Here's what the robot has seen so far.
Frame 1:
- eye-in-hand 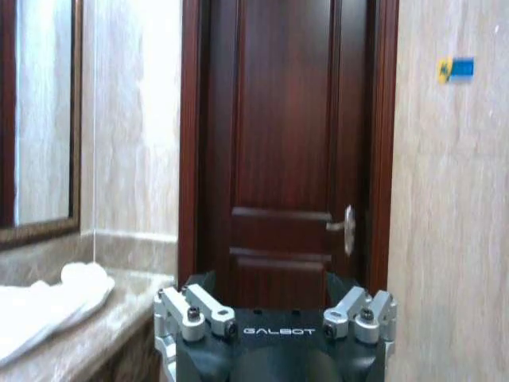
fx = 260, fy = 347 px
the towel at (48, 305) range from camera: 25.5 inches
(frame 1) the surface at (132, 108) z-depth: 42.0 inches
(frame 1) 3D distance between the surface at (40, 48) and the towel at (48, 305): 35.2 inches
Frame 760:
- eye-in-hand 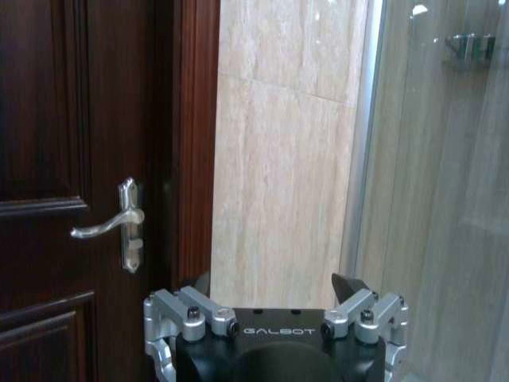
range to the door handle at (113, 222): 18.1 inches
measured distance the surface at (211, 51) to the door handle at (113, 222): 11.2 inches
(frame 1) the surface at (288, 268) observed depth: 43.7 inches
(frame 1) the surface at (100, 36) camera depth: 42.4 inches
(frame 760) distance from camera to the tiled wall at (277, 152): 24.2 inches
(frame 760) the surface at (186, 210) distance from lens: 18.9 inches
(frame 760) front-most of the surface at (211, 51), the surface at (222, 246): the surface at (211, 51)
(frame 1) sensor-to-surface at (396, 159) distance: 38.1 inches
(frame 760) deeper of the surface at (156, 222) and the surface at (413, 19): the surface at (413, 19)
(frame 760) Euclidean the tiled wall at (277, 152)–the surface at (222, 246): 8.2 inches
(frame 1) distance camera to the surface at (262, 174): 43.8 inches
